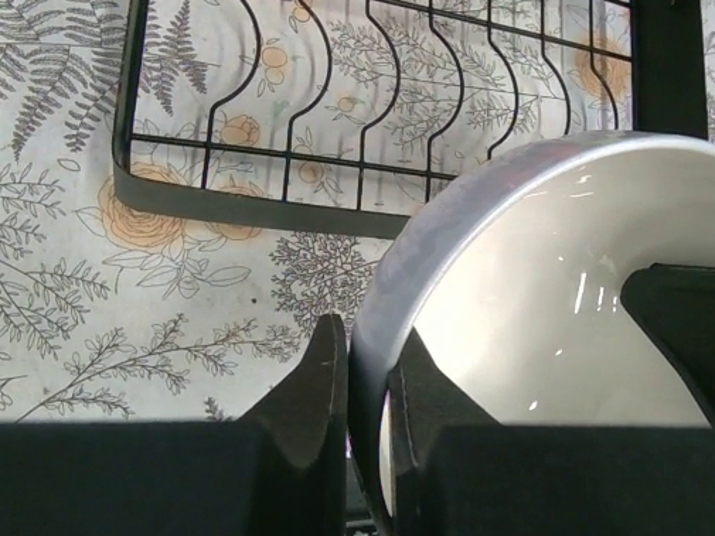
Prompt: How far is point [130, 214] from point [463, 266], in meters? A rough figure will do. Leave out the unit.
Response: 0.18

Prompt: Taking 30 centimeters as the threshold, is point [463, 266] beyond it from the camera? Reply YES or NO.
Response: NO

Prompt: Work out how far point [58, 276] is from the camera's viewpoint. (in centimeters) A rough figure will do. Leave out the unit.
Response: 26

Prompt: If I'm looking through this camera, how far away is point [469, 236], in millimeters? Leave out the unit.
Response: 111

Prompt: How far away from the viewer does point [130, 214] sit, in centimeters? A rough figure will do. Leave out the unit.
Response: 28

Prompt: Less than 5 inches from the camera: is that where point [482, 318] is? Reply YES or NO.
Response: NO

